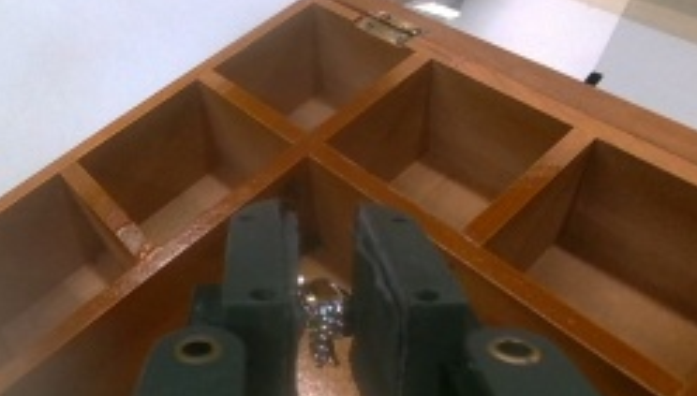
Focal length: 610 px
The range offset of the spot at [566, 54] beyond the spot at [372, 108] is 7.8 centimeters.
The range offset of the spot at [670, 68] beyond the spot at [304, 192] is 7.1 centimeters.
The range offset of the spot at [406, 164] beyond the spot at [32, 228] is 4.6 centimeters.
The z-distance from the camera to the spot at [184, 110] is 23.7 centimeters.
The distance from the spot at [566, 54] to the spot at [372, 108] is 12.3 centimeters.
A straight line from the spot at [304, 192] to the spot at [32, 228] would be 10.1 centimeters long.
